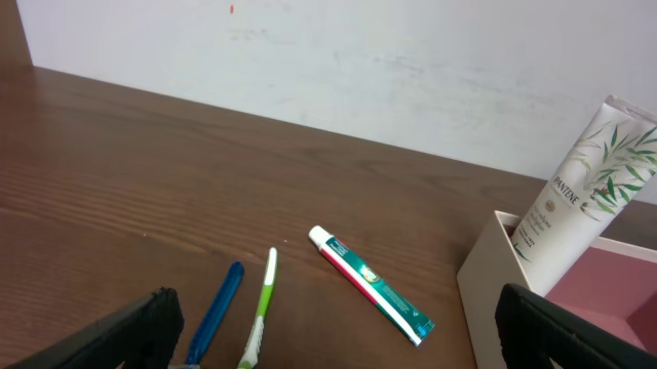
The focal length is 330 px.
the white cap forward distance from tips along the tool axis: 0.214 m
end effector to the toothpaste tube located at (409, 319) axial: 0.136 m
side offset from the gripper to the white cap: 0.013 m left
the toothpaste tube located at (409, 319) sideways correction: 0.067 m right
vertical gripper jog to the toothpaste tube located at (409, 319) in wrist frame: 0.157 m down
